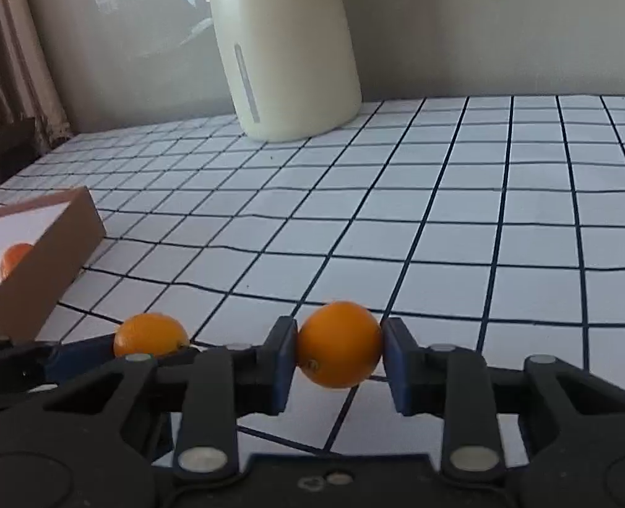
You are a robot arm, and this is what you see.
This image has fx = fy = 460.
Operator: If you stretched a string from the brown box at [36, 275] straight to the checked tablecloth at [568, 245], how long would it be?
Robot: 329mm.
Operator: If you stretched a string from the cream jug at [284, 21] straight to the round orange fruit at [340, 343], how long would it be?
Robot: 339mm.
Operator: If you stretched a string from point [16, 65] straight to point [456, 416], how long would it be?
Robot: 917mm.
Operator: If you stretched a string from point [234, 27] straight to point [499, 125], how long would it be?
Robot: 257mm.
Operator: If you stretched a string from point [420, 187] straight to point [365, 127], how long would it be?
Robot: 143mm.
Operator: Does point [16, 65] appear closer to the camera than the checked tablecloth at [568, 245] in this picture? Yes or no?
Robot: No.
